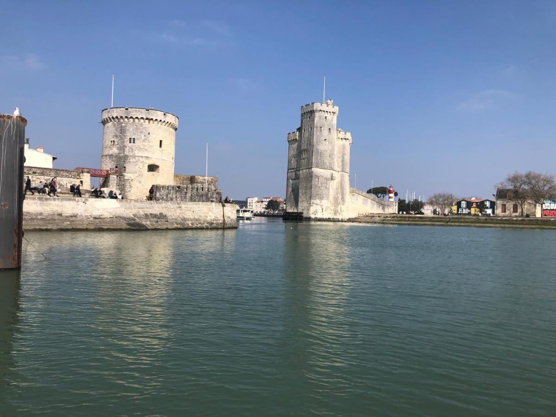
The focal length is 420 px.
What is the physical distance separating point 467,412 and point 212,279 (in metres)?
8.17

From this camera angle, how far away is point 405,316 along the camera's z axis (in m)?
8.27

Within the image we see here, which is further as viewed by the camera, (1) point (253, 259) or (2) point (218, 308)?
(1) point (253, 259)

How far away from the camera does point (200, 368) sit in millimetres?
5469

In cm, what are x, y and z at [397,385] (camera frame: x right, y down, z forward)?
(145, 215, 511)

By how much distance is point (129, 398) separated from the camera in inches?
180

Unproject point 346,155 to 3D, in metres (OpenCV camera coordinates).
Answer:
(11.93, -9.26, 73.69)

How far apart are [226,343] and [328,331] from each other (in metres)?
1.83

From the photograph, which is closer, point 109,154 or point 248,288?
point 248,288

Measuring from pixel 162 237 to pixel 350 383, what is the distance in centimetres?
2059

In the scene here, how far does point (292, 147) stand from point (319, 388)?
70323 mm

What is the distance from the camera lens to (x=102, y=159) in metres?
40.6

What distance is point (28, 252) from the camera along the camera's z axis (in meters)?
15.3

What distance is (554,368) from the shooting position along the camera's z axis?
18.8 ft

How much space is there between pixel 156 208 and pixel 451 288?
23.0 meters

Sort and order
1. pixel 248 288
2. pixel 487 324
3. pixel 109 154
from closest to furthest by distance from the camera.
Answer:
pixel 487 324 < pixel 248 288 < pixel 109 154

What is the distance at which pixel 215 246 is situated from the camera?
20688mm

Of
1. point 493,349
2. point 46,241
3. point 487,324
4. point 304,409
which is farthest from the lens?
point 46,241

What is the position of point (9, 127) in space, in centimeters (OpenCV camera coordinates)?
(-693, -210, 1088)

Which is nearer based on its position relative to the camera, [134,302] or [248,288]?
[134,302]

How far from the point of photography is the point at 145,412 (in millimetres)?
4309

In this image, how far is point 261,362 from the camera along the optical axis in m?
5.75

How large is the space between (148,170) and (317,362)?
122 feet
